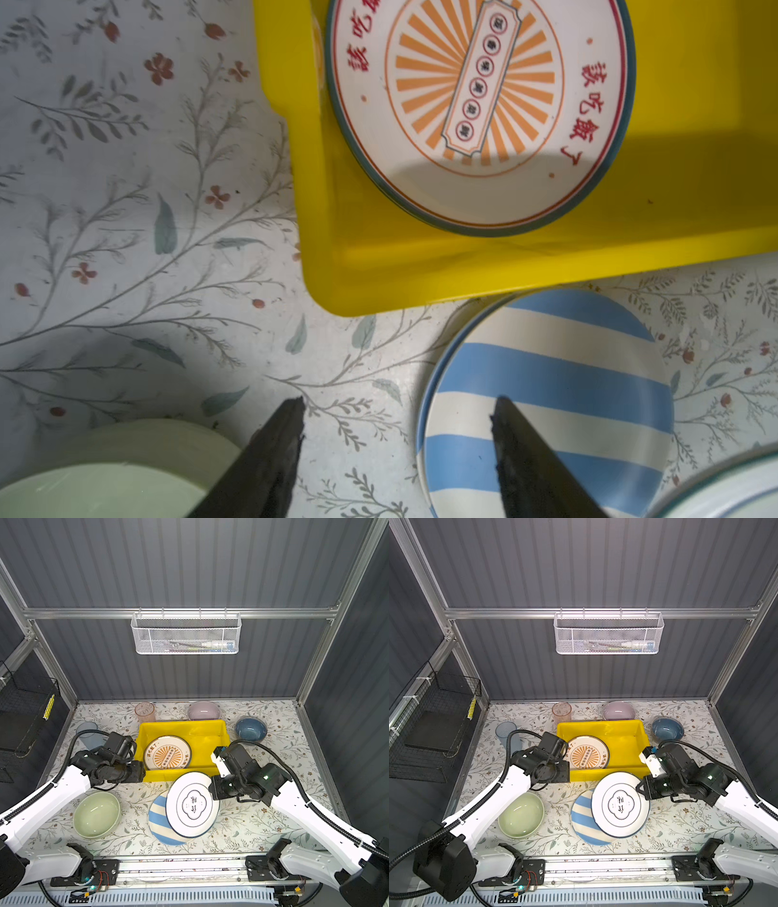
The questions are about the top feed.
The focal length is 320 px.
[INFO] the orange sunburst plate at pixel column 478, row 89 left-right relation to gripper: Right.
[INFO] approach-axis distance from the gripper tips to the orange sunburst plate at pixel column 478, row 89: 17 centimeters.
